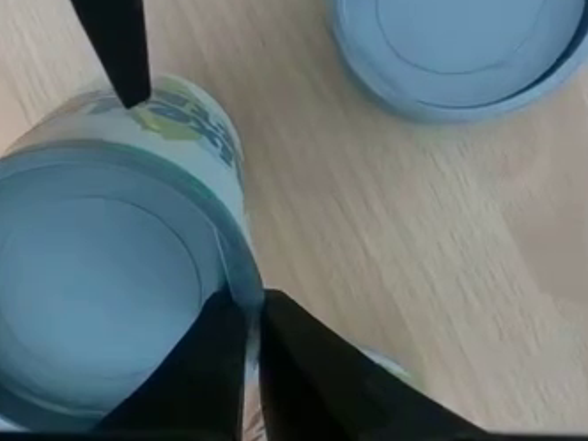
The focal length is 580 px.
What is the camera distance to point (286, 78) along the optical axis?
185 millimetres

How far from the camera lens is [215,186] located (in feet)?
0.37

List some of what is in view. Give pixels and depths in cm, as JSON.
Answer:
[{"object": "can", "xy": [80, 287], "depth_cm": 11.7}]

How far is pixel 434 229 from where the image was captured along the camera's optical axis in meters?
0.18

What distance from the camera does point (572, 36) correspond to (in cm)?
15.1

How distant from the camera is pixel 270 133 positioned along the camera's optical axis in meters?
0.19

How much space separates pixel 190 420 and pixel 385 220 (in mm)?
134

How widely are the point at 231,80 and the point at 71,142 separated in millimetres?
94

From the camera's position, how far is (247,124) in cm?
18.8

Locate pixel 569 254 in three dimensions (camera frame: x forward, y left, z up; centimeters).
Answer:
(18.2, -7.8, -1.0)

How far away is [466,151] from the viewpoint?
182mm

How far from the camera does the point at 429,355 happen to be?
0.621 ft

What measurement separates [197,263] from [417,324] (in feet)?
0.31

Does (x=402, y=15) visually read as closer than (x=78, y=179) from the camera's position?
No

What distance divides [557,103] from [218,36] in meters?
0.10

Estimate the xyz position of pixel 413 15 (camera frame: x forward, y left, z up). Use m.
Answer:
(0.153, -0.030, 0.053)

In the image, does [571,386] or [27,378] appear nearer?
[27,378]

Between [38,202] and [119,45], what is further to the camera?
[38,202]
